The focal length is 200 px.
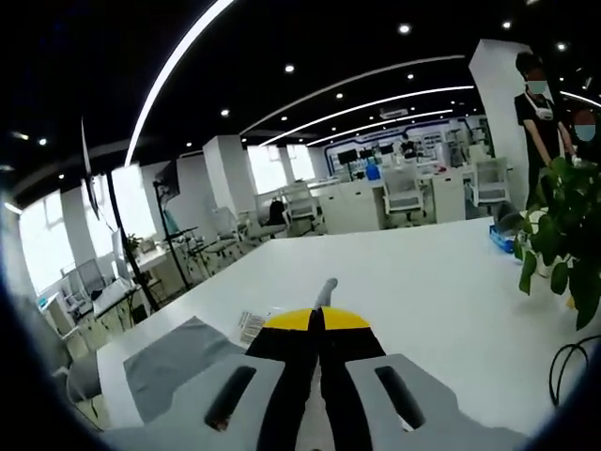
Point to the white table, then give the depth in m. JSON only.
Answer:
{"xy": [423, 291], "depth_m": 0.408}

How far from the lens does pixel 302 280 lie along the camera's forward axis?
644 millimetres

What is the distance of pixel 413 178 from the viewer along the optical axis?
7.323 ft

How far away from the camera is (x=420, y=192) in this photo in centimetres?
216.4

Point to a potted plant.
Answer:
(562, 249)

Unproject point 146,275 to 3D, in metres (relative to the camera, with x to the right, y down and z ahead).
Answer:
(-3.346, 1.170, 2.900)

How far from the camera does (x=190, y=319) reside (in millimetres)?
504

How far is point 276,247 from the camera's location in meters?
1.062

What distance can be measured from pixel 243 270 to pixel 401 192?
2.149 m

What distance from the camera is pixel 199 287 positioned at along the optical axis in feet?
2.438

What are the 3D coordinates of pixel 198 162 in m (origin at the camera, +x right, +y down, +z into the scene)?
(-3.051, -1.534, 4.637)

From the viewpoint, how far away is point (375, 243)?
770 millimetres

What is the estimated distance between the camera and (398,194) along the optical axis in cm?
233.0

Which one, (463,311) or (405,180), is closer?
(463,311)

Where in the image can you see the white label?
[251, 324]

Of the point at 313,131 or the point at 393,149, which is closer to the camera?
the point at 393,149

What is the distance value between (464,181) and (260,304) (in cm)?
256.7

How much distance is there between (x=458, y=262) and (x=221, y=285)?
2.850 ft

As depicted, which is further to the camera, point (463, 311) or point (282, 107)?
point (282, 107)

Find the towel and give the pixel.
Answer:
(174, 365)

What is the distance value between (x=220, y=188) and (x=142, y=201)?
202.6 cm
